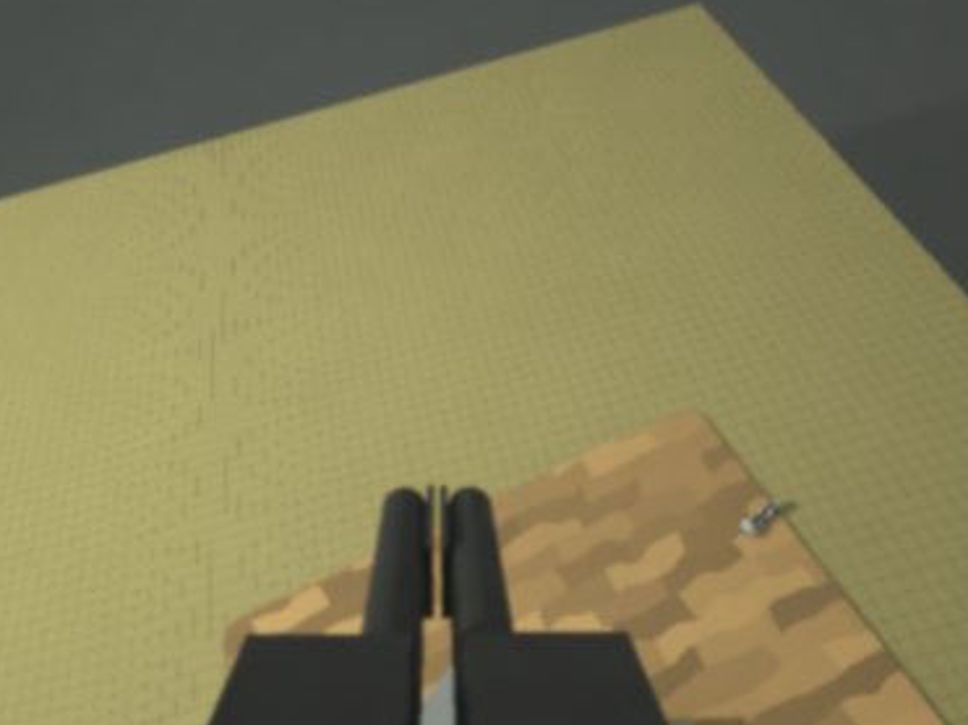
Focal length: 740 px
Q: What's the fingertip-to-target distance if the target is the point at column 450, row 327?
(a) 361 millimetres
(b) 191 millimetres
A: a
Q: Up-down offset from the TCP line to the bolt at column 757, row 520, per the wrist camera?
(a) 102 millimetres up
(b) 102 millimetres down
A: b
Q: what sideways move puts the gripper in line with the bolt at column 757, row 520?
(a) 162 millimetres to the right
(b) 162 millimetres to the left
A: a
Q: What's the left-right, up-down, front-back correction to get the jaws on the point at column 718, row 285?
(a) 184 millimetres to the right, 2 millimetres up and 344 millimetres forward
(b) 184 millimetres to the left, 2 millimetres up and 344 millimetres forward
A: a
